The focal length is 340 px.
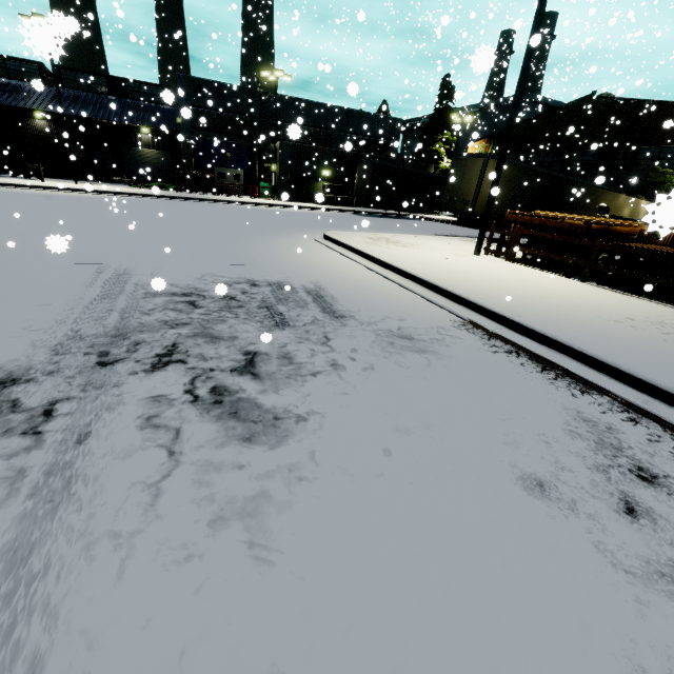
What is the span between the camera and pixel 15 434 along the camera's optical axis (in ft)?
8.89

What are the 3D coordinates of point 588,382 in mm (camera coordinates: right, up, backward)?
(3278, -598, -4398)

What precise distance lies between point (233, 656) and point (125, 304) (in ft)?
17.2

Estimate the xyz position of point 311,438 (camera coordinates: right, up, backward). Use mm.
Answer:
(-229, -901, -2986)

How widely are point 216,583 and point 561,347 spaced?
210 inches

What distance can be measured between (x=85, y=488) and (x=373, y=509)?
2.01 meters

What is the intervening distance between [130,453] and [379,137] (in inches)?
1828

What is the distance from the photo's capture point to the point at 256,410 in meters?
3.28

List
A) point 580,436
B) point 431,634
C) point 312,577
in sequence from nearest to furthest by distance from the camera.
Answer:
point 431,634
point 312,577
point 580,436

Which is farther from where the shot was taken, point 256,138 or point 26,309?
point 256,138

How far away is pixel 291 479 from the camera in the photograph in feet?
8.42

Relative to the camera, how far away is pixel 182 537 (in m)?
2.08

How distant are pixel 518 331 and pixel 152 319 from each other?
591cm

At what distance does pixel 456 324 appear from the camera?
6.10m

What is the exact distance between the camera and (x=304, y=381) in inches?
151

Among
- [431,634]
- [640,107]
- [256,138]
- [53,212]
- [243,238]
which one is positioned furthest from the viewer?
[256,138]

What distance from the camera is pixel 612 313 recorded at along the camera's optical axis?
6.84m

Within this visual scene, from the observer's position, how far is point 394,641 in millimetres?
1700

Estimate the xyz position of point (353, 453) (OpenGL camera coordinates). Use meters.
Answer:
(0.14, -0.99, -2.88)

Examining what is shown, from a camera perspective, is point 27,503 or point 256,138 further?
point 256,138

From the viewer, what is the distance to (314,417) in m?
3.26

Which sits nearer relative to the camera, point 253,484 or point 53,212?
point 253,484

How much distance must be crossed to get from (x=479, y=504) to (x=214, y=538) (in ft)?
6.15
